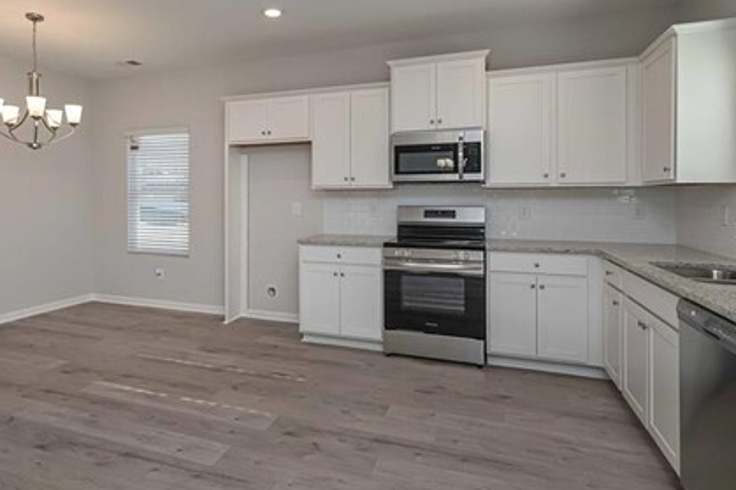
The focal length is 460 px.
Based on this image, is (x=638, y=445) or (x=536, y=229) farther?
(x=536, y=229)

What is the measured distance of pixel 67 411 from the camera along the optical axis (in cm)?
279

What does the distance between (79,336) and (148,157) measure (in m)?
2.25

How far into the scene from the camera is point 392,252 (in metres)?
3.92

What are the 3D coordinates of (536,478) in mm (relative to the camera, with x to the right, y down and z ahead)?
(775, 1093, 2433)

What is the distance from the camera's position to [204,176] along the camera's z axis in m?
5.09

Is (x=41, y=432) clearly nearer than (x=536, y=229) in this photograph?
Yes

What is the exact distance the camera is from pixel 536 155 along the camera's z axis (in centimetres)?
388

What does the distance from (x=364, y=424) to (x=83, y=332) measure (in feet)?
10.3

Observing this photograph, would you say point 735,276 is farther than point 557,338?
No

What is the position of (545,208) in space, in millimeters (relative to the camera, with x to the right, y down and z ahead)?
(1503, -348, 4205)

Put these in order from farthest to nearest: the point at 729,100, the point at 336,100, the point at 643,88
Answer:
the point at 336,100
the point at 643,88
the point at 729,100

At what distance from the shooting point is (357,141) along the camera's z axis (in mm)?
4228

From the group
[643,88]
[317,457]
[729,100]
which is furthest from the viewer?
[643,88]

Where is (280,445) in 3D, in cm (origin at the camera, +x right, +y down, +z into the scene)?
(-50, 108, 258)

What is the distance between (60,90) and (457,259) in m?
4.87

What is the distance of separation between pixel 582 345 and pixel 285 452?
2.31 m

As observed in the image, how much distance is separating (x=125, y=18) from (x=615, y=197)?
170 inches

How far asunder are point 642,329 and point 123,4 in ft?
13.3

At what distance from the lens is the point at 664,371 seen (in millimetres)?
2479

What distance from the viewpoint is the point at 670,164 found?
310cm

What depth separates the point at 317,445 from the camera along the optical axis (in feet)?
8.53

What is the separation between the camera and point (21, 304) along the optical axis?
15.4 ft
